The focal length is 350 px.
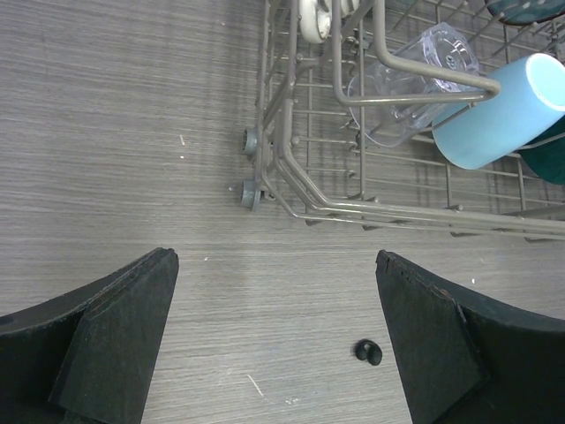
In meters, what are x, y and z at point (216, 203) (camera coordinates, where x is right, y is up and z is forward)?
(-0.065, 0.010, 0.338)

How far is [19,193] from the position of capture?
290mm

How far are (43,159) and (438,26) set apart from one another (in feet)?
1.171

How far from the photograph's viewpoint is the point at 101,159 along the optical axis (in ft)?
1.032

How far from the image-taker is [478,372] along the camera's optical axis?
7.2cm

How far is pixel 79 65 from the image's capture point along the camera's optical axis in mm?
324

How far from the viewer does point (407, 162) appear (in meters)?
0.414

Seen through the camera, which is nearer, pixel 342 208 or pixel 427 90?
pixel 342 208

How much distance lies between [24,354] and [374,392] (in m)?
0.356

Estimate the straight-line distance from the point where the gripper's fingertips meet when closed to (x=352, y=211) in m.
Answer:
0.079

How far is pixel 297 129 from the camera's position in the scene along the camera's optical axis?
1.245 ft

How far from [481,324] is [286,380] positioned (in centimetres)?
29.1

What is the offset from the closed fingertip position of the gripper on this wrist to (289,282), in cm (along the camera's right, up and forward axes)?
(0.9, -5.0, 19.5)

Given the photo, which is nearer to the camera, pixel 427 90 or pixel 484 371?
pixel 484 371

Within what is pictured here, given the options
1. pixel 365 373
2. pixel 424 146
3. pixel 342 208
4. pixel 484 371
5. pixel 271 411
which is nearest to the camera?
pixel 484 371

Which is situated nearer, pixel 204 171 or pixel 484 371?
pixel 484 371

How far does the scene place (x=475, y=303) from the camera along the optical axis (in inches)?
3.35

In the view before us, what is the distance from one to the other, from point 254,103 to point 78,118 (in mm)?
170

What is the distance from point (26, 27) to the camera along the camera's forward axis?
12.48 inches

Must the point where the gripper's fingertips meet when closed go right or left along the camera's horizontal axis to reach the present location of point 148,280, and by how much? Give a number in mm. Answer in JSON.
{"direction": "left", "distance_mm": 42}

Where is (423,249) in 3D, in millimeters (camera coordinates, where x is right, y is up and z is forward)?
(162, -41, 399)

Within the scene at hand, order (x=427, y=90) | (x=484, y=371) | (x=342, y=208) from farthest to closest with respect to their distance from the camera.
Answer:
(x=427, y=90)
(x=342, y=208)
(x=484, y=371)

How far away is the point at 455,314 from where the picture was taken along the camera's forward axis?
0.268 feet

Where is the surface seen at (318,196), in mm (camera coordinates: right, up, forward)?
(20, 10, 201)

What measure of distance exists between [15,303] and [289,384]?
0.243 meters

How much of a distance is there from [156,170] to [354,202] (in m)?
0.205

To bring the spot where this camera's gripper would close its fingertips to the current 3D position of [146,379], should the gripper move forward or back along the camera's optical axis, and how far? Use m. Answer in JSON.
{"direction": "back", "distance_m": 0.032}
